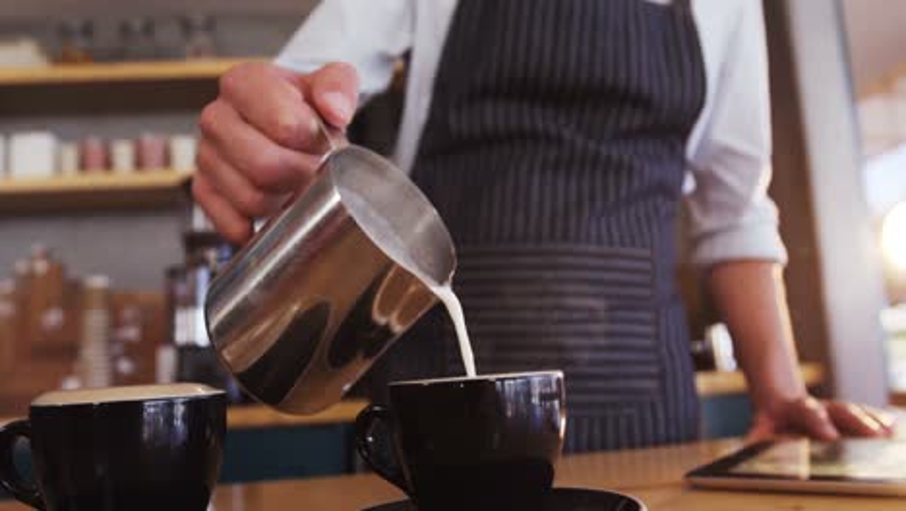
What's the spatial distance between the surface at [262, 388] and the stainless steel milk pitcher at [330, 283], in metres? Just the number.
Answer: 0.058
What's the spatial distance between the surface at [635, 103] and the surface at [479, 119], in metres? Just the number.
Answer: 0.101
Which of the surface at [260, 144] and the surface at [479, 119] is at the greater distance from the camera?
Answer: surface at [479, 119]
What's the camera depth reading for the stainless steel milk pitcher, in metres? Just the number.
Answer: 0.607
